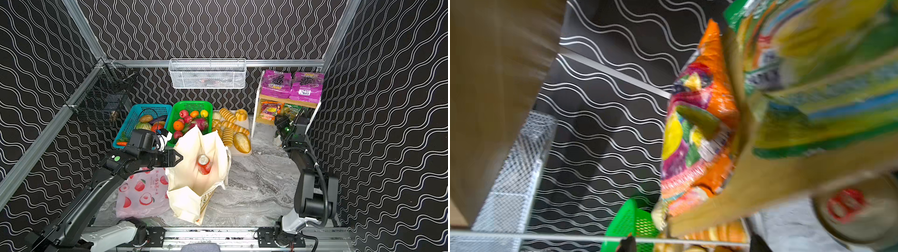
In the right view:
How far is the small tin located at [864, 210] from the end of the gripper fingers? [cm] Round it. 12 cm
